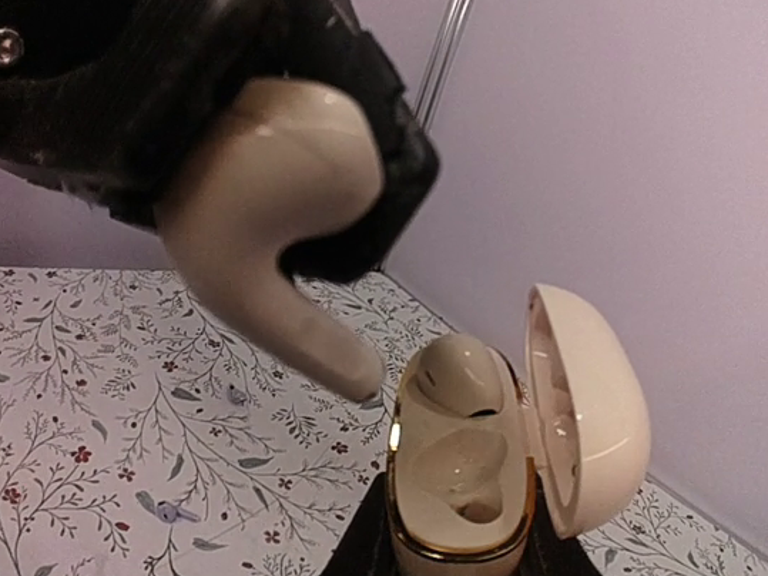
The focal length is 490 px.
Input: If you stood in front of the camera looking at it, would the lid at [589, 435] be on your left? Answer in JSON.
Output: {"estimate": "yes"}
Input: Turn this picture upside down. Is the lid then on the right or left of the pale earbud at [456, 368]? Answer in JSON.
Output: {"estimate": "left"}
